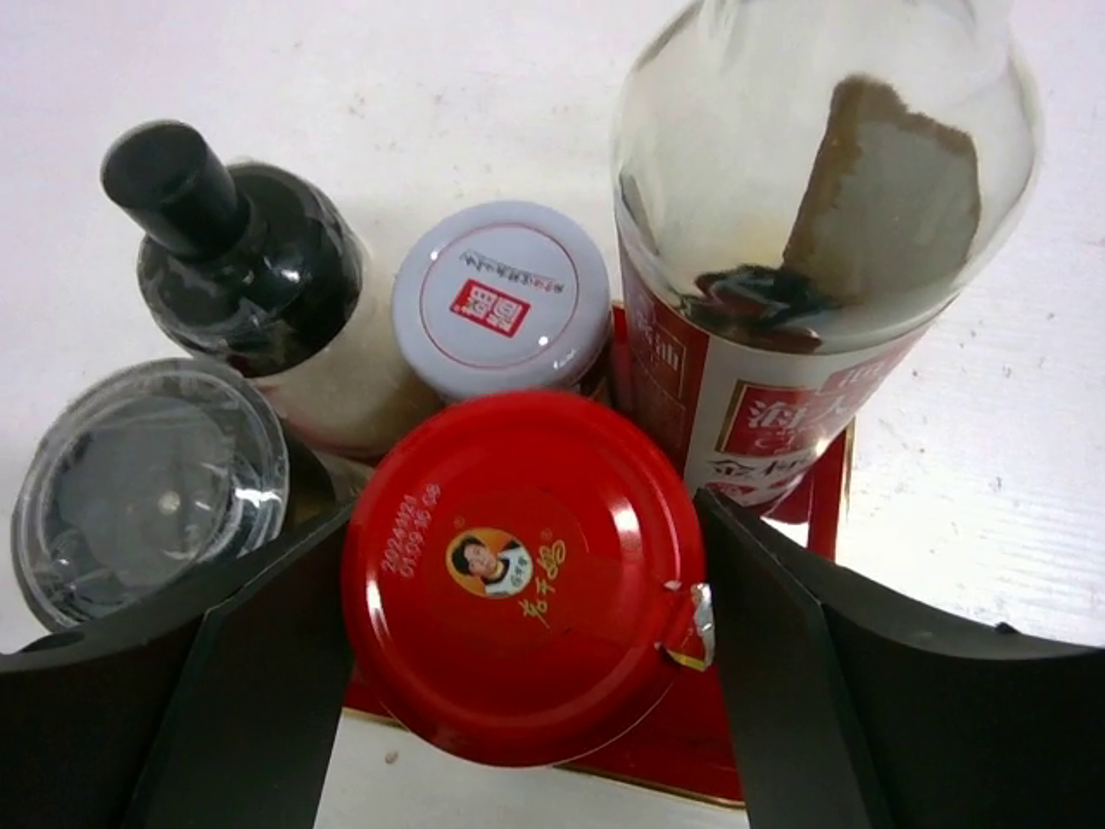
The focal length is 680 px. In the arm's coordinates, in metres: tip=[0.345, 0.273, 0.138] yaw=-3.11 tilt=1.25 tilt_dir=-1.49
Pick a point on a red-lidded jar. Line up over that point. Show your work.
Red-lidded jar: at (527, 596)
Going straight down, the gripper lands at: (532, 508)
Gap right in the image: about 0.005 m
Gap up in the image: about -0.022 m
Image right, in the arm's axes = (cos(yaw), sin(yaw)) = (cos(-3.11), sin(-3.11)) = (-1.000, -0.032)
Image up, in the arm's axes = (-sin(yaw), cos(yaw)) = (0.032, -1.000)
Move = gap right * image right + gap up * image up = 0.005 * (-1.000, -0.032) + (-0.022) * (0.032, -1.000) = (-0.006, 0.022) m
New position = tip + move = (0.345, 0.273) + (-0.006, 0.022) = (0.339, 0.295) m
Distance to move = sqrt((-0.006)^2 + 0.022^2) = 0.023 m
Lined up before the move (within 0.02 m)? 0.023 >= 0.02, so no
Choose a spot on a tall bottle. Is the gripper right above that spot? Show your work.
Tall bottle: at (815, 268)
Going straight down, the gripper lands at: (532, 508)
Gap right in the image: about 0.053 m
Gap up in the image: about 0.020 m
Image right, in the arm's axes = (cos(yaw), sin(yaw)) = (cos(-3.11), sin(-3.11)) = (-1.000, -0.032)
Image up, in the arm's axes = (-sin(yaw), cos(yaw)) = (0.032, -1.000)
Move = gap right * image right + gap up * image up = 0.053 * (-1.000, -0.032) + 0.020 * (0.032, -1.000) = (-0.052, -0.022) m
New position = tip + move = (0.345, 0.273) + (-0.052, -0.022) = (0.293, 0.251) m
Distance to move = sqrt((-0.052)^2 + (-0.022)^2) = 0.056 m
Lined up (within 0.02 m)? 0.056 >= 0.02, so no
